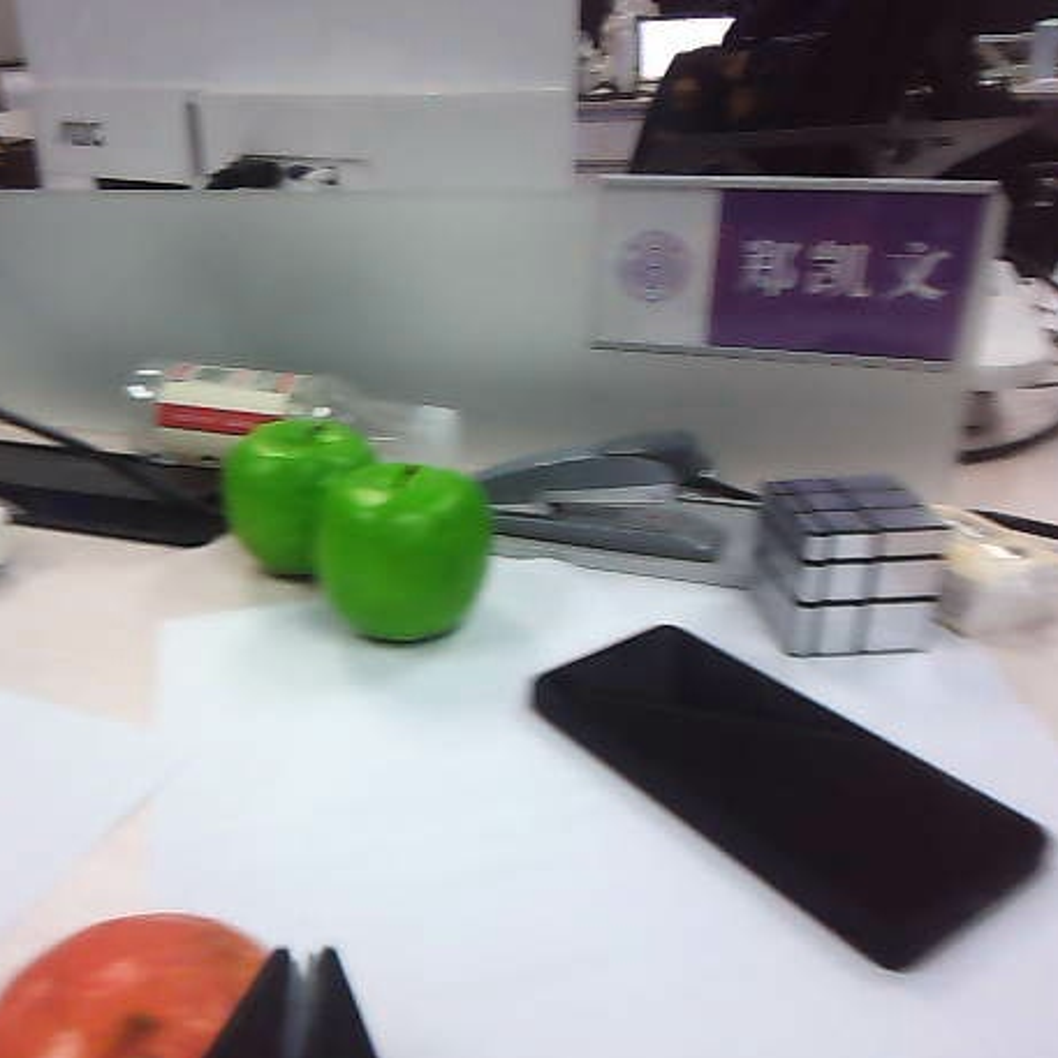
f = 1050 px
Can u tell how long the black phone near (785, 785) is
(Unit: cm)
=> 17
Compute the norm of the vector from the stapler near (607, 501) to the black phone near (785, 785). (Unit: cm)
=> 21
